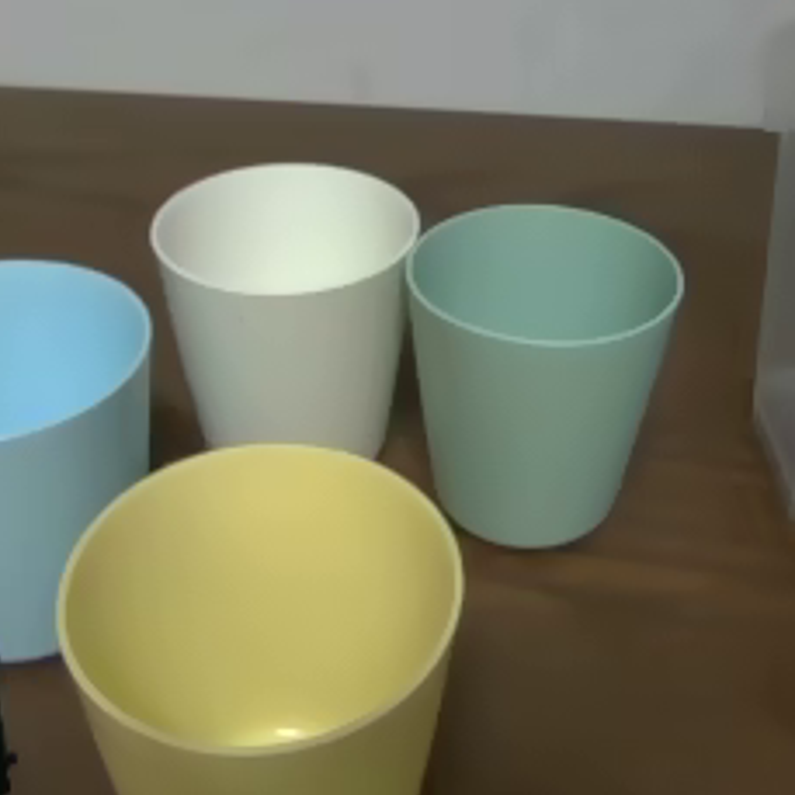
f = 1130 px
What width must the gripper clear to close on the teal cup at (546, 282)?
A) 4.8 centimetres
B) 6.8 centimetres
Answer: B
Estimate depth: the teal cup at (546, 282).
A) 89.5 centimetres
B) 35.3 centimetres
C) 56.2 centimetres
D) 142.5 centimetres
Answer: B
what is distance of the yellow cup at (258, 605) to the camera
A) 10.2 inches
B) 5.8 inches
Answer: A
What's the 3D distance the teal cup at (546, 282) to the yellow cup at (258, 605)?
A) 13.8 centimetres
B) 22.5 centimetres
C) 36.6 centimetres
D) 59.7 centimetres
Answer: A
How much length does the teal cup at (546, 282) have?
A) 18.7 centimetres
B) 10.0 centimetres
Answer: B
